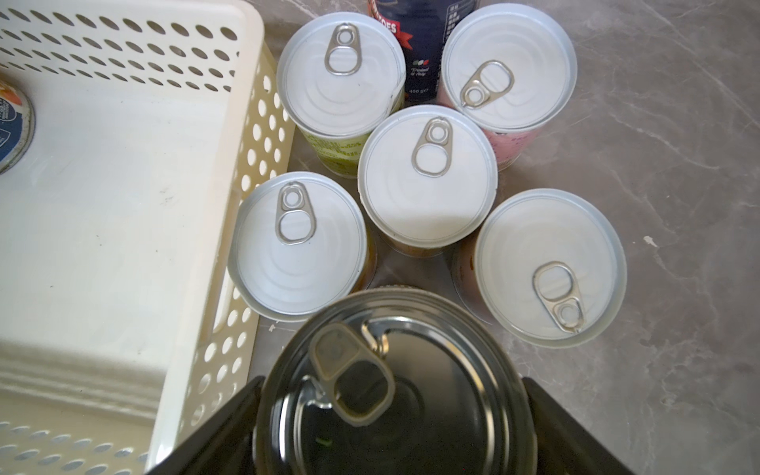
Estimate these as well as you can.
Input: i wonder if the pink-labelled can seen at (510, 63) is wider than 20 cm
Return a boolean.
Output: false
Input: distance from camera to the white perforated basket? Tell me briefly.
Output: Maybe 20.8 cm.
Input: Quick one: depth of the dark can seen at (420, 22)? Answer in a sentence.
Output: It's about 15.1 cm away.
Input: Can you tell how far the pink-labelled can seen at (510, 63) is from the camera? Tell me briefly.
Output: Roughly 15.2 cm from the viewpoint.
